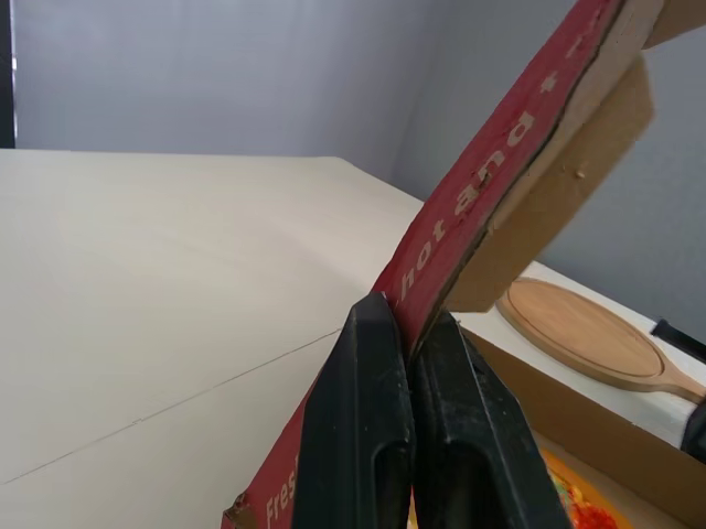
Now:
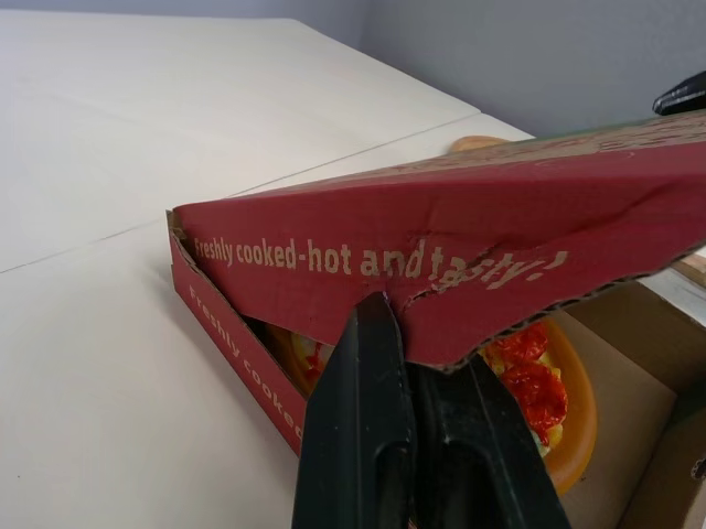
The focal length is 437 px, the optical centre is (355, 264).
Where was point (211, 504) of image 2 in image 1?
out of view
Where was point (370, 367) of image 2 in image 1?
on the gripper
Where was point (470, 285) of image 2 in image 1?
on the gripper
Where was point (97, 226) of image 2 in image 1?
[185, 389]
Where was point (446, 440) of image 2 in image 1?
on the gripper
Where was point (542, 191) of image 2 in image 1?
on the gripper
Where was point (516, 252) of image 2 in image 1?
on the gripper
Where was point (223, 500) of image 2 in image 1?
out of view
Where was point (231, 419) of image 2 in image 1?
out of view
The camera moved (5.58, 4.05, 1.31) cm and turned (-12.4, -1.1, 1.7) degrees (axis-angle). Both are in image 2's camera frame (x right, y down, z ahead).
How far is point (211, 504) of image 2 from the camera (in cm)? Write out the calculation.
Same point in image 1: out of view, so can't triangulate
Depth ≈ 15.1 cm
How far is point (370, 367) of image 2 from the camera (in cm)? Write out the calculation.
Same point in image 1: it moves with the camera, so can't triangulate
Depth ≈ 6.7 cm
